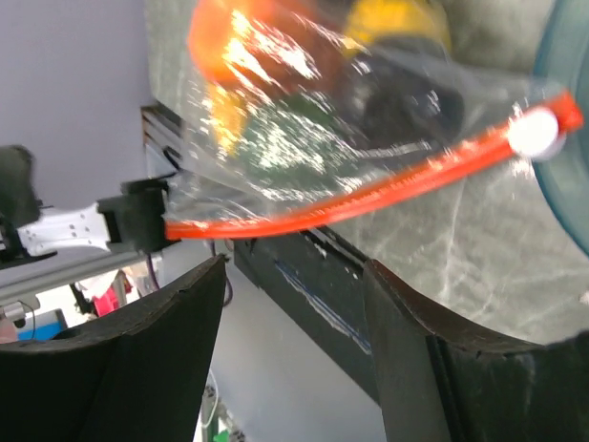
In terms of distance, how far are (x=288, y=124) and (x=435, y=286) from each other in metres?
0.172

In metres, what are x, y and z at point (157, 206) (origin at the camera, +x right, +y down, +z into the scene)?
(-0.160, -0.017, 0.445)

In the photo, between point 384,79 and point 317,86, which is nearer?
point 384,79

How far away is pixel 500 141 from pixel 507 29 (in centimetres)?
11.3

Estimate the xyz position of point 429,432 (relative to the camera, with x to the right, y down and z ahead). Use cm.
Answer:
(2.6, 4.1, 7.1)

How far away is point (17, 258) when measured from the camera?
1.814 feet

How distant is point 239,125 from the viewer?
22.5 cm

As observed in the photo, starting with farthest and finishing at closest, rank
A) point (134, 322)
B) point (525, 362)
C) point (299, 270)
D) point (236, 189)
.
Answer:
point (299, 270) → point (236, 189) → point (134, 322) → point (525, 362)

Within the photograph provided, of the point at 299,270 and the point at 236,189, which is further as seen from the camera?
the point at 299,270

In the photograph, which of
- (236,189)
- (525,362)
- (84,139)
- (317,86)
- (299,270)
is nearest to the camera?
(525,362)

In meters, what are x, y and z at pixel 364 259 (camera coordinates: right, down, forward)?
(0.064, 0.035, 0.341)

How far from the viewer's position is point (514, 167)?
0.217m

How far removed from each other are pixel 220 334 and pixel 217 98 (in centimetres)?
53.9

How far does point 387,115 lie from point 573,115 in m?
0.072

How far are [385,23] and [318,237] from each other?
235 mm

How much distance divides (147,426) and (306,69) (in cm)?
16.6

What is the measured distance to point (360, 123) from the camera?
178 millimetres

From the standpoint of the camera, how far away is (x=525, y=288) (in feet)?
0.752

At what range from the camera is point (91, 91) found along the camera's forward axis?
63.1cm

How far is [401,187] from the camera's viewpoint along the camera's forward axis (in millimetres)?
170

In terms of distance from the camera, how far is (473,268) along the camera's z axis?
0.254 meters

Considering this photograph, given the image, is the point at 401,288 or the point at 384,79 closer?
the point at 401,288

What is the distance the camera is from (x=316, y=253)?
1.285ft
